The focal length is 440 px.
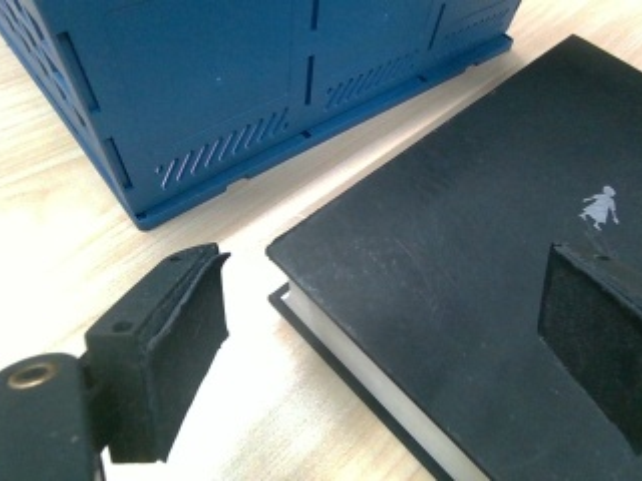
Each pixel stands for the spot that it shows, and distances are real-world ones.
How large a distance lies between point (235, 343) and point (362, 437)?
5.4 cm

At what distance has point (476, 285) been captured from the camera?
135mm

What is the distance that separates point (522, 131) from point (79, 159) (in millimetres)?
190

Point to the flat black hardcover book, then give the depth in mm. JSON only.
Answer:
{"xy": [474, 201], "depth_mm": 153}

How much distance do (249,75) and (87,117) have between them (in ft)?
0.187

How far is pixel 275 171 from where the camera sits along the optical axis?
0.660ft

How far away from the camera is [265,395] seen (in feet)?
0.485

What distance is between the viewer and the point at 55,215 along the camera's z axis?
177 mm

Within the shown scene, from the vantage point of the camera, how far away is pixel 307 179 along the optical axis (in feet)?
0.658

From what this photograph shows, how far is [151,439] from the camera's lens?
66 mm

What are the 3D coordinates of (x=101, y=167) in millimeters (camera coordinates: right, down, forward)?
(-93, -31, 188)

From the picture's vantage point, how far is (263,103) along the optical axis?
0.576 ft

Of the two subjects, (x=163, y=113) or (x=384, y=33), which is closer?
(x=163, y=113)

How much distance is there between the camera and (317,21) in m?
0.162

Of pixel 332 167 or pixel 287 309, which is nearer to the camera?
pixel 287 309

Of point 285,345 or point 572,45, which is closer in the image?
point 285,345

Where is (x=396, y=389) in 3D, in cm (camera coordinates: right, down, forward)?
(2.1, 4.1, 11.9)

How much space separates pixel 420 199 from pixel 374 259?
0.102 ft
